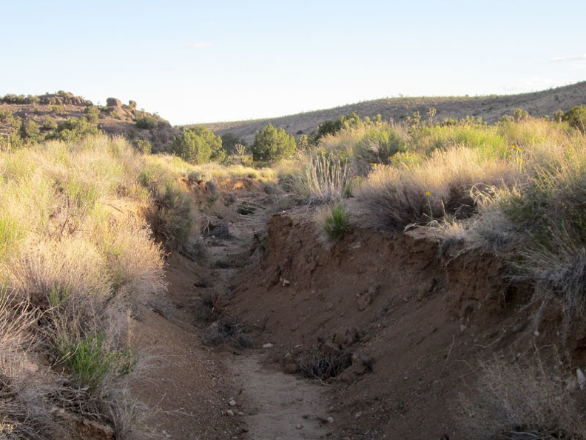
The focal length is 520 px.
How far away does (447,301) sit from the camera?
6.26 metres

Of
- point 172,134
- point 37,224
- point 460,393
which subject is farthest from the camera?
point 172,134

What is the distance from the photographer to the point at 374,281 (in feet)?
26.8

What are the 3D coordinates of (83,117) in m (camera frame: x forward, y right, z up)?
(46.66, -18.99, 9.28)

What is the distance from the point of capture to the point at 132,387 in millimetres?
4871

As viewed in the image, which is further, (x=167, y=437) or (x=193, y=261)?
(x=193, y=261)

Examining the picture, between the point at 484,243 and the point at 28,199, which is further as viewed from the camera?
the point at 28,199

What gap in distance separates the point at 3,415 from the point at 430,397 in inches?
147

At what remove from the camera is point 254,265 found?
1214cm

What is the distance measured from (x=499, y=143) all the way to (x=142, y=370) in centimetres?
883

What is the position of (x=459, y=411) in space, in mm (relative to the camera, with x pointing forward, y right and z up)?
(4258, 1378, -1580)

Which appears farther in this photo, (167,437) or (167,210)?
(167,210)

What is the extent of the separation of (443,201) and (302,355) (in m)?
3.16

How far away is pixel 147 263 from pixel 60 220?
1410 millimetres

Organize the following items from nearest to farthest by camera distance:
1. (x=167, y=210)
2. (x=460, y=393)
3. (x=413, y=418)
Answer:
(x=460, y=393) → (x=413, y=418) → (x=167, y=210)

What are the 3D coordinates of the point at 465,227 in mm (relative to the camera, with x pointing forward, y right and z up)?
(6762, 2266, -92)

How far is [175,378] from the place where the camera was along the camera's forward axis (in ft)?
20.0

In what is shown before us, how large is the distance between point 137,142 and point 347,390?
1254 inches

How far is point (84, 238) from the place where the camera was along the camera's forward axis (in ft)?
23.6

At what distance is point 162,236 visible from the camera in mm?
12695

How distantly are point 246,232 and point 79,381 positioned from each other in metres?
13.9

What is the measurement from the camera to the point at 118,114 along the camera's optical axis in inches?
2098

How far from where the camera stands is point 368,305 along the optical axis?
788cm
